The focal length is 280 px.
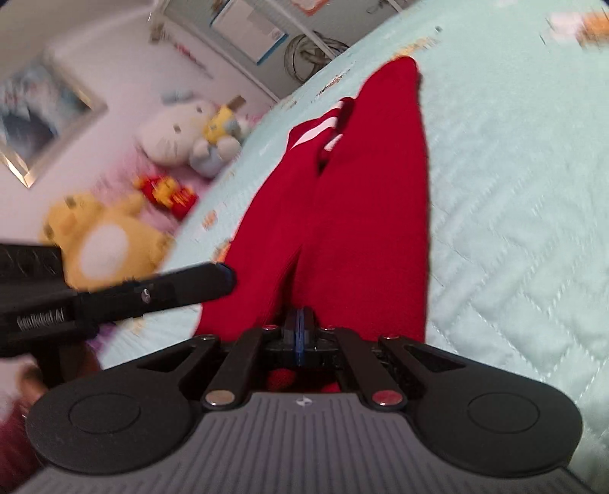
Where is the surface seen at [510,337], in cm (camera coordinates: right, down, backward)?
(6.9, 3.0, -7.5)

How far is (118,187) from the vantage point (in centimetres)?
121.3

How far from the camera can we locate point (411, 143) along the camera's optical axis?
0.590 feet

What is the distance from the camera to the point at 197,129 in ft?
4.240

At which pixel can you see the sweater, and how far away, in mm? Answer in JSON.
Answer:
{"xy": [362, 228], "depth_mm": 143}

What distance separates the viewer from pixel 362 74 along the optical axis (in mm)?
478

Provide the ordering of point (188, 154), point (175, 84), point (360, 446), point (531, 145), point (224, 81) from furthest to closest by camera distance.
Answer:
point (224, 81) → point (175, 84) → point (188, 154) → point (531, 145) → point (360, 446)

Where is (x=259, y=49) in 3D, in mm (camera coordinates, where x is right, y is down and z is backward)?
(-401, -1697, -1971)

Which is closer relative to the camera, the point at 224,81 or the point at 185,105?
the point at 185,105

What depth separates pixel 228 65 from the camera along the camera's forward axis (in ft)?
6.889

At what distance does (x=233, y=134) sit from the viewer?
1324 mm

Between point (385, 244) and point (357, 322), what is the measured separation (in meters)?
0.039

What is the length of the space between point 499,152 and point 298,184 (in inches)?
6.30

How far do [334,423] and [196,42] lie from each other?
2.827 m

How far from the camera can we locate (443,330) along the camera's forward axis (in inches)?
3.87

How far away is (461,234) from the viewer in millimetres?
118

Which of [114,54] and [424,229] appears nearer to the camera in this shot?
[424,229]

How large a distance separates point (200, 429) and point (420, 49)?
1.632 ft
